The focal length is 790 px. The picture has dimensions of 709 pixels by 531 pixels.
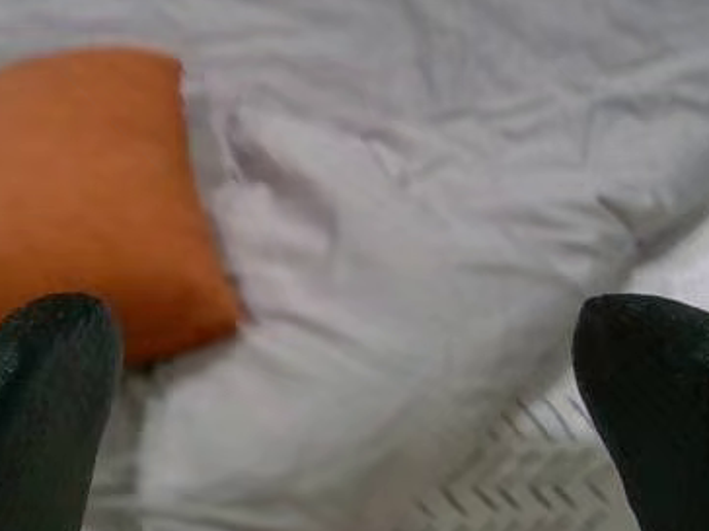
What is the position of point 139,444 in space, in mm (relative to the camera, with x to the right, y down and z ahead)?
(-128, 107, 461)

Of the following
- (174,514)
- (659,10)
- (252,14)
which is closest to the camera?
(174,514)

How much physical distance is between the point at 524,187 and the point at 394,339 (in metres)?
0.160

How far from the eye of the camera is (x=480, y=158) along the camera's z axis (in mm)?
585

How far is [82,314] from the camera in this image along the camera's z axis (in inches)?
3.55

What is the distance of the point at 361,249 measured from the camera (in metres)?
0.487

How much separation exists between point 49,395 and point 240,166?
0.545 meters

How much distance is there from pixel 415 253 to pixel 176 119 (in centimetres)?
28.9

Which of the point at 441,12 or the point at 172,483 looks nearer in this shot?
the point at 172,483

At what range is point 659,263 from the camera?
0.528 m

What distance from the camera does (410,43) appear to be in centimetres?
86.2

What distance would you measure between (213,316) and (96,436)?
0.371 m

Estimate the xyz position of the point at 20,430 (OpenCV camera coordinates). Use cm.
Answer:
(-3.0, 1.5, 6.8)

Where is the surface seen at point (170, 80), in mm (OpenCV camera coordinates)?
(-177, -178, 749)

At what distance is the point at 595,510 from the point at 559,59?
45.6 cm

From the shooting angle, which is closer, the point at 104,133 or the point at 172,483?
the point at 172,483

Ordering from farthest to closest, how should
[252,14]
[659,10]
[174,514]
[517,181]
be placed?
1. [252,14]
2. [659,10]
3. [517,181]
4. [174,514]

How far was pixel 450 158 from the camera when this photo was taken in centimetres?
59.0

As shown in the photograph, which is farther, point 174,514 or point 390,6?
point 390,6

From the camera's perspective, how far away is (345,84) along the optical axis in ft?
2.668

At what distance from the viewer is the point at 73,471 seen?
8.2 centimetres

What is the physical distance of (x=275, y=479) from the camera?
16.78 inches

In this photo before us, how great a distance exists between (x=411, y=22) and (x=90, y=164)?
497mm
